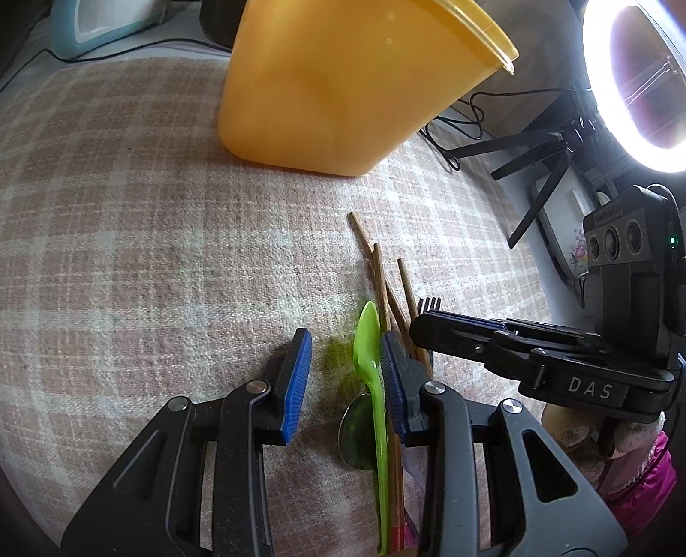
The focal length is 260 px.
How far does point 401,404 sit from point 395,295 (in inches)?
4.03

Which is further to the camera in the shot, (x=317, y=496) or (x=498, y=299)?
(x=498, y=299)

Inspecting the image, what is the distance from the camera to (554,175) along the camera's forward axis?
0.23 m

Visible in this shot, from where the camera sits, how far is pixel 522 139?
0.24 metres

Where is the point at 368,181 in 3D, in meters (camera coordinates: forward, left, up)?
(0.196, -0.019, 0.070)

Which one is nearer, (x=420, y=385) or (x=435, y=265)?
(x=420, y=385)

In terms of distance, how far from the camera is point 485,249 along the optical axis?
0.26m

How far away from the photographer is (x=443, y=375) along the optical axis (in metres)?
0.17

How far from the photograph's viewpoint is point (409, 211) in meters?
0.21

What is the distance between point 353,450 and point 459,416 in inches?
3.24

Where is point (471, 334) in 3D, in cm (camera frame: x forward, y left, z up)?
(12.0, -6.4, -3.2)

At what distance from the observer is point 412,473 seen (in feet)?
0.42

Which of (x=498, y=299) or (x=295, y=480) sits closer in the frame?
(x=295, y=480)

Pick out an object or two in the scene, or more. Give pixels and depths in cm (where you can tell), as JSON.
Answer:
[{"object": "yellow tub", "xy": [343, 86], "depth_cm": 10.1}, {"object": "green plastic spoon", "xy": [368, 338], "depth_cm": 13.0}, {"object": "checked cloth", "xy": [150, 256], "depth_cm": 10.2}, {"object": "ring light", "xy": [600, 107]}]

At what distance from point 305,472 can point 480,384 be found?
0.16 meters

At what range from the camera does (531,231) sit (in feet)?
1.32

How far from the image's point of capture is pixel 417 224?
0.687ft

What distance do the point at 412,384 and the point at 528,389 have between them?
57mm
